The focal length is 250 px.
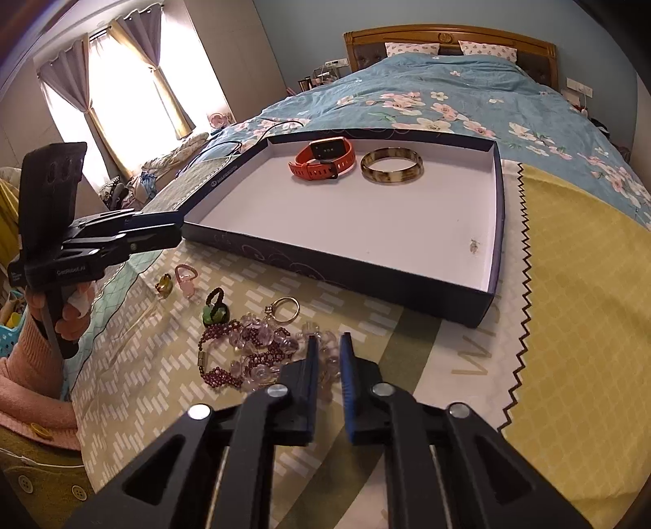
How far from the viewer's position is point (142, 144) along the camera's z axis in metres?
1.622

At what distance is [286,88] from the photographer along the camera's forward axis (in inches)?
89.25

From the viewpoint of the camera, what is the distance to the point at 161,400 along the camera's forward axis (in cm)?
13.4

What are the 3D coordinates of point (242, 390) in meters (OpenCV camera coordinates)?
(-0.048, 0.062, 0.128)

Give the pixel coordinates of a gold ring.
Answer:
[286, 309]

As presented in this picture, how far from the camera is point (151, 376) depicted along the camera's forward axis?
5.86 inches

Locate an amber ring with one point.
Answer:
(165, 284)

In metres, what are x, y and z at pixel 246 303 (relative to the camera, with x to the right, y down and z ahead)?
(-0.057, 0.015, 0.169)

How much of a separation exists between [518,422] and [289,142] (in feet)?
1.225

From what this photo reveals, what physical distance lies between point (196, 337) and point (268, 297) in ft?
0.207

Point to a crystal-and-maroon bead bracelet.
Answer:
[244, 354]

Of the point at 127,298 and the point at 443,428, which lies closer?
the point at 443,428

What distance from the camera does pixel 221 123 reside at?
6.662ft

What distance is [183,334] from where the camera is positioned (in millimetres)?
167

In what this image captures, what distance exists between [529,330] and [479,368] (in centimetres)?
4.0

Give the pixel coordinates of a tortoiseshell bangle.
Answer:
(392,170)

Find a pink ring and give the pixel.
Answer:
(186,275)

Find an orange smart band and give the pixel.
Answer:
(324, 164)

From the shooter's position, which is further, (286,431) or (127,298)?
(127,298)

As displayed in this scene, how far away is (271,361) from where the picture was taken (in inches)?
5.20

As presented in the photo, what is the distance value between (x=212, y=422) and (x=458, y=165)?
0.274 m

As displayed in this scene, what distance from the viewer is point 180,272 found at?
0.216 meters

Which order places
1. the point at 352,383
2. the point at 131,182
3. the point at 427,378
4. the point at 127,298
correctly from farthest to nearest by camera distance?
the point at 131,182 > the point at 127,298 > the point at 427,378 > the point at 352,383
